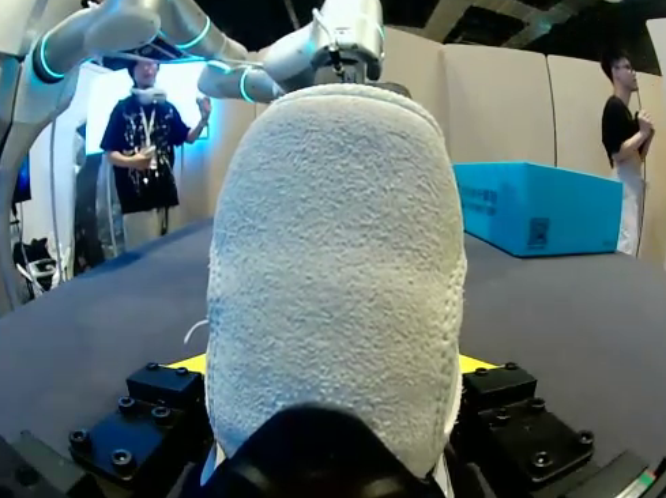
[request] Along the viewing direction, how far away is pixel (109,346) (inches)? Answer in a sentence.
[reply] Pixel (109,346) sits about 6.2 in away.
[request] Based on this photo, what's the distance between pixel (392,305) and pixel (538,225) (inches)? Tell me briefly.
[reply] Roughly 16.4 in.
[request] Can you tell how far pixel (563,302) is from the camera (inches)? Tell me briefly.
[reply] Roughly 8.4 in from the viewpoint.
[request] Going by depth from the camera, is pixel (330,17) the nearer one relative to pixel (538,225)?
[reply] yep
[request] Is pixel (565,366) or pixel (519,280) the nearer one? Answer in a sentence.
[reply] Pixel (565,366) is closer.
